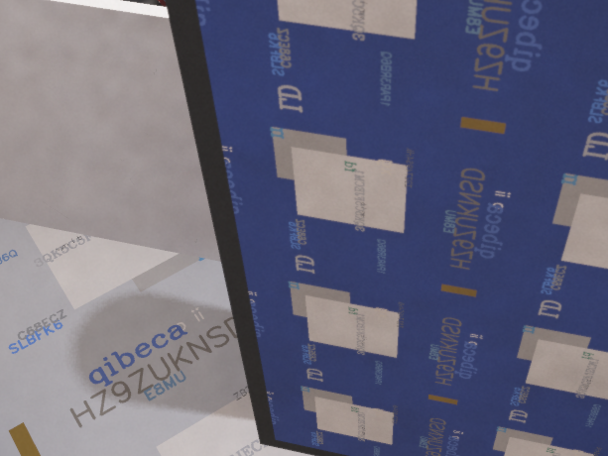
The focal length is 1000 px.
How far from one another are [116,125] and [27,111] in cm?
5.7

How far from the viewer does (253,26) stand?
26.3cm

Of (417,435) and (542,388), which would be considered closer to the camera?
(542,388)

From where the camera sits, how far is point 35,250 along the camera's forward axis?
2.253 ft

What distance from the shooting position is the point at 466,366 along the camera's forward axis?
1.258 ft

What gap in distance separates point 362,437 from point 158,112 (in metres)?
0.22

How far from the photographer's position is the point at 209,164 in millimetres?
318

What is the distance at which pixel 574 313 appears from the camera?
335 millimetres

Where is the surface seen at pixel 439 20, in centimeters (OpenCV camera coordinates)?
(3.3, -5.1, 24.5)

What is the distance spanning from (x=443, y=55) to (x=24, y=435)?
0.44 m

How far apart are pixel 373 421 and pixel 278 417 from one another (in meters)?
0.05

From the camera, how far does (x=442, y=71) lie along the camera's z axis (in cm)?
25.9

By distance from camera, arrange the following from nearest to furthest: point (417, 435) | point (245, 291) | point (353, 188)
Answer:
1. point (353, 188)
2. point (245, 291)
3. point (417, 435)

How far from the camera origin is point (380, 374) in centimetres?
40.7

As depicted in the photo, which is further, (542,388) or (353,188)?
(542,388)

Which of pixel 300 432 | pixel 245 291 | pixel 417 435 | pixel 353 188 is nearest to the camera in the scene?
pixel 353 188

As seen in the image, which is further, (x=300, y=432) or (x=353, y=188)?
(x=300, y=432)

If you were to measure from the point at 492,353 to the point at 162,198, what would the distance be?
0.31 meters

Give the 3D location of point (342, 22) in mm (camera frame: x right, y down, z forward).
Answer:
(10, -52, 253)

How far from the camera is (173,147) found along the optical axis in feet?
1.91

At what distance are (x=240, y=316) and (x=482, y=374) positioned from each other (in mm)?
98

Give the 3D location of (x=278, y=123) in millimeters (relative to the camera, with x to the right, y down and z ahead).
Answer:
(-8, -31, 293)

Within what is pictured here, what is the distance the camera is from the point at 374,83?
26.9cm
